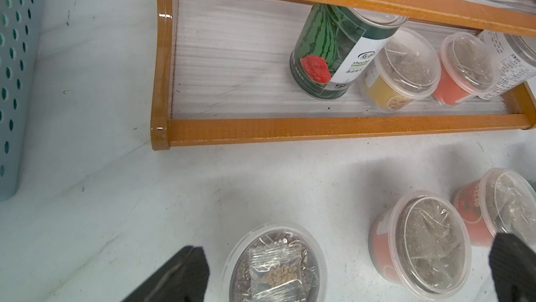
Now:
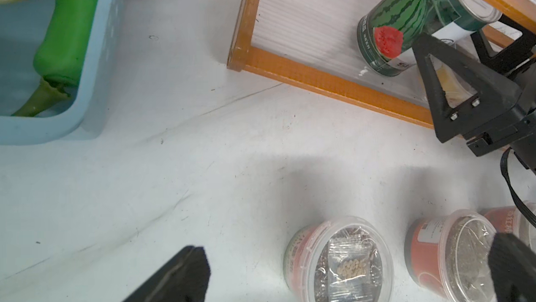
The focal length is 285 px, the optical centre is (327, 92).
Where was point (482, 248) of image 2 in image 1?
[439, 227]
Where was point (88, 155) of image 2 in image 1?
[4, 217]
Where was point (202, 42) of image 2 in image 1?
[120, 85]
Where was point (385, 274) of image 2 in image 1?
[320, 274]
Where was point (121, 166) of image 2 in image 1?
[40, 221]
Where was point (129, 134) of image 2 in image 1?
[47, 188]
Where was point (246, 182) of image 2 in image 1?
[179, 212]
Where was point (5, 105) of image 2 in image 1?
out of view
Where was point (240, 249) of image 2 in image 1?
hidden
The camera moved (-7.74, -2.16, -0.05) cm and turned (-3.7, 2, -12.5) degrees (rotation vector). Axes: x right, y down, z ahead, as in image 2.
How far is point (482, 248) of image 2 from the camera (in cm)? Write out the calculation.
In image 1: (439, 227)
Lens distortion: small, but non-square pixels can throw off triangulation
Estimated depth ≈ 25.9 cm
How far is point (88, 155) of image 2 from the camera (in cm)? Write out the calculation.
In image 1: (4, 217)
Lens distortion: small, but non-square pixels can throw off triangulation
Estimated depth ≈ 18.6 cm
